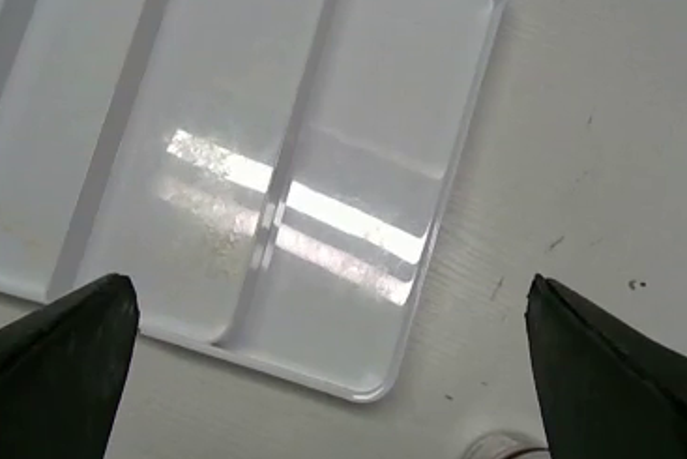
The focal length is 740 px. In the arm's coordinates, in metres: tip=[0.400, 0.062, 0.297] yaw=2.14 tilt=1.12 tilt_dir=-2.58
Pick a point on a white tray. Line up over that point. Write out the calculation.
White tray: pixel (193, 87)
Where the gripper would land: (340, 351)
Offset right in the picture ~ -0.091 m
Offset up in the picture ~ 0.156 m
Picture right, in the arm's axes = (cos(yaw), sin(yaw)) = (cos(2.14), sin(2.14)) = (-0.539, 0.842)
Picture up, in the arm's axes = (-sin(yaw), cos(yaw)) = (-0.842, -0.539)
Move = offset right * picture right + offset up * picture up = -0.091 * (-0.539, 0.842) + 0.156 * (-0.842, -0.539) = (-0.082, -0.161) m
Target = tip + move = (0.400, 0.062) + (-0.082, -0.161) = (0.318, -0.099) m
Distance to move = sqrt((-0.082)**2 + (-0.161)**2) = 0.181 m
Already lined up (within 0.02 m)? 0.181 >= 0.02, so no
